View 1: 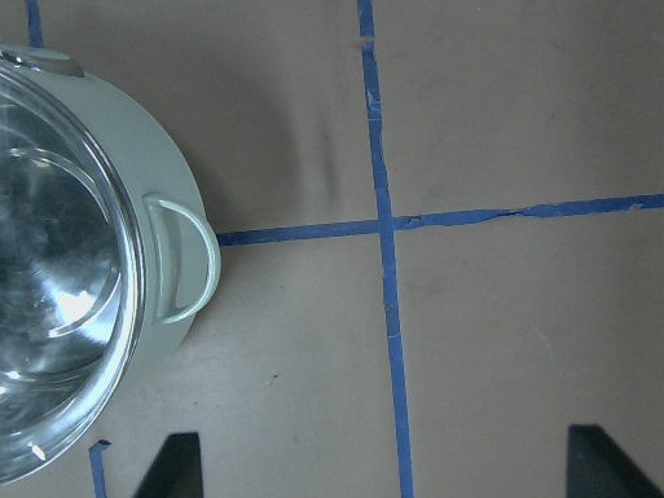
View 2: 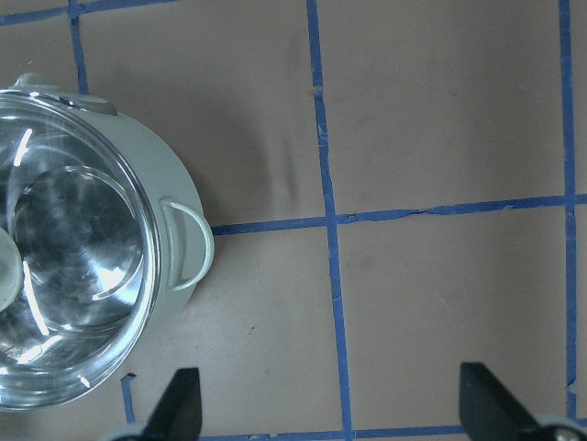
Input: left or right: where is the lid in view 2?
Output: Left
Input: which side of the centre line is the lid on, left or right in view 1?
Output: Left
